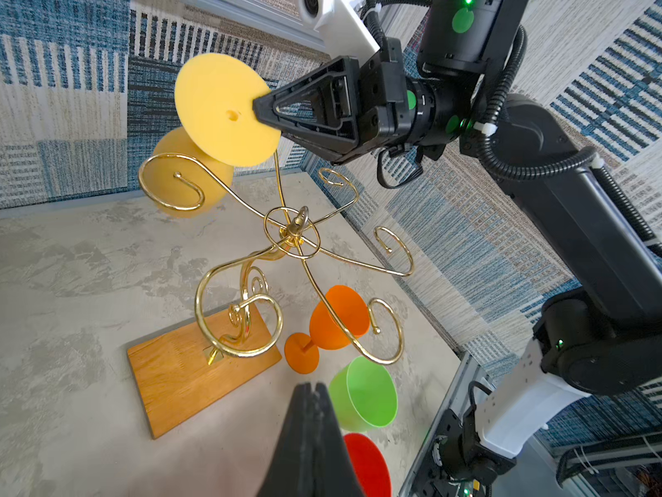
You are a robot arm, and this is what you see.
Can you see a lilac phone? no
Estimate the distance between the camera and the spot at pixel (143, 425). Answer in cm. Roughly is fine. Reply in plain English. The camera is 36 cm from the spot at pixel (143, 425).
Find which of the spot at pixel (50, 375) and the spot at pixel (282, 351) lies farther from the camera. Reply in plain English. The spot at pixel (282, 351), it's more distant.
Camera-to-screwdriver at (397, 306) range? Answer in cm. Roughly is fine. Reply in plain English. There isn't a screwdriver in this view.
